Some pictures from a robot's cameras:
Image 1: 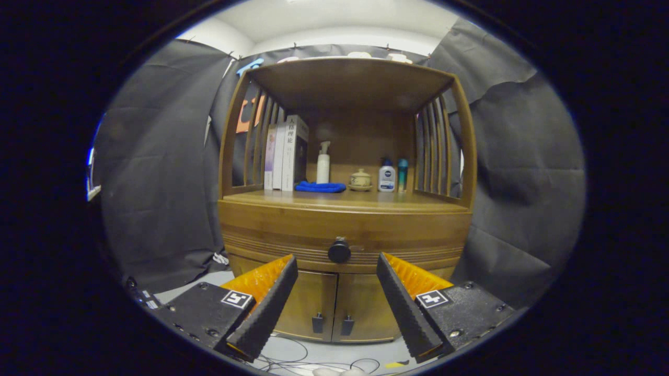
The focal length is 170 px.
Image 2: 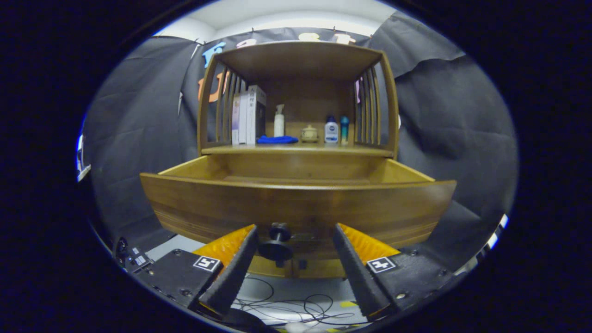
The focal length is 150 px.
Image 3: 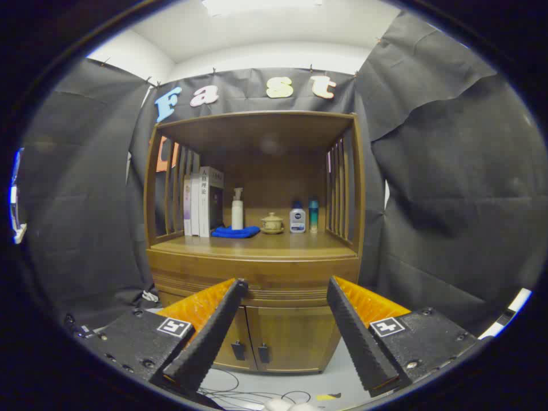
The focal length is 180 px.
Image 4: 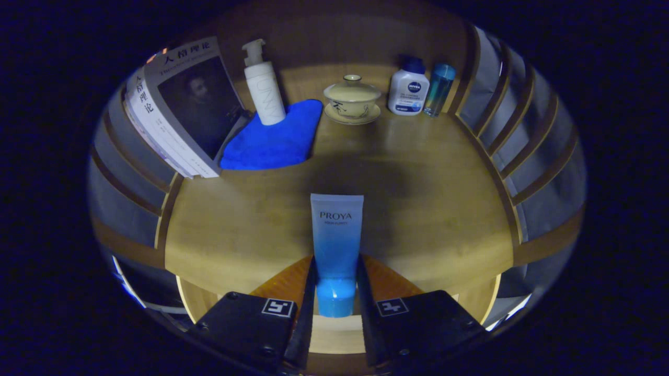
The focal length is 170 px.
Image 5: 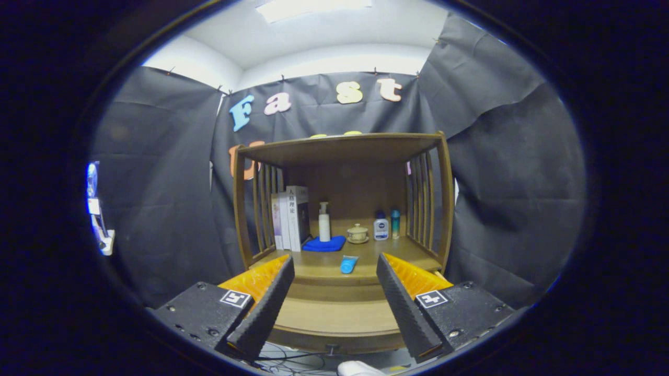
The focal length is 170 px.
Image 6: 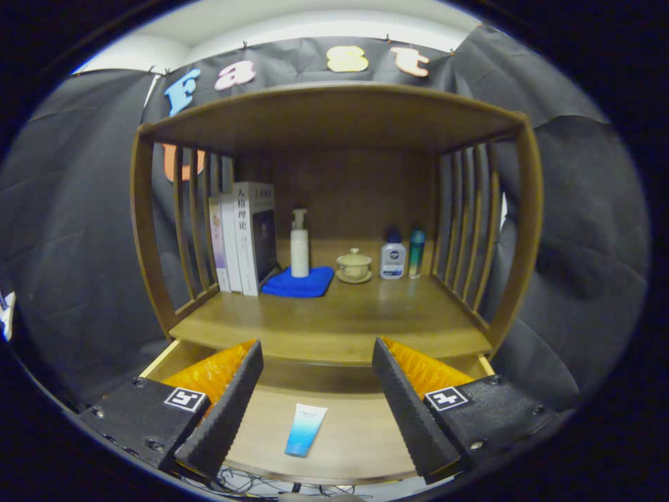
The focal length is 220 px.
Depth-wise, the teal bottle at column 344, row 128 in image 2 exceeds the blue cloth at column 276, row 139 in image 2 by 86 mm.
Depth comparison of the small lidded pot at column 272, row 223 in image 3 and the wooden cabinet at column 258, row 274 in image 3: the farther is the small lidded pot.
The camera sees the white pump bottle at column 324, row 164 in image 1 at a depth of 590 mm.
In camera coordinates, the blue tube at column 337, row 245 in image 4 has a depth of 113 mm.
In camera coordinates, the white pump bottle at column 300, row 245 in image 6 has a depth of 536 mm.
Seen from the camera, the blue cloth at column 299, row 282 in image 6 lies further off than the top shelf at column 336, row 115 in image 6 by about 221 mm.
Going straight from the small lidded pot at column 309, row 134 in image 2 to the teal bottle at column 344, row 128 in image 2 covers 174 mm.
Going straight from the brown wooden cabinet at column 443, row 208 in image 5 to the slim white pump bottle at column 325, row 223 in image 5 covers 457 mm.
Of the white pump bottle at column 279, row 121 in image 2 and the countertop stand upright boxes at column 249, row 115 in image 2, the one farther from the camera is the white pump bottle.
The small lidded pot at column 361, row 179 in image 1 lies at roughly 552 mm from the camera.
